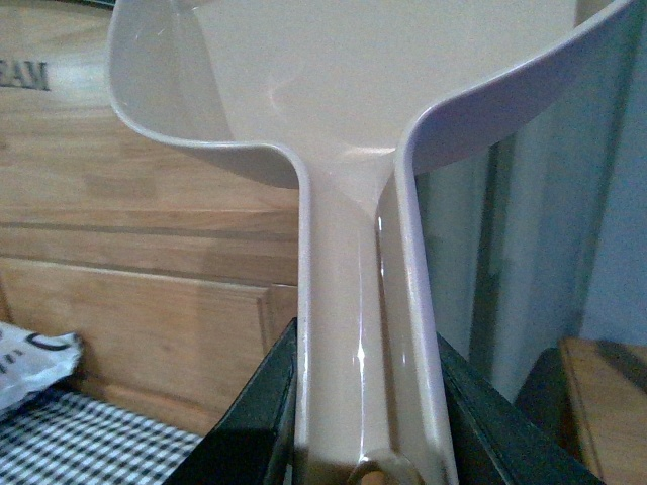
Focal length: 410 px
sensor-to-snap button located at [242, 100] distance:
Not in view.
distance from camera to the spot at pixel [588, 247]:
25.6 in.
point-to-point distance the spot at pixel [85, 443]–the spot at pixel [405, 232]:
28.3 in.
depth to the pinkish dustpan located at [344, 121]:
7.3 in.
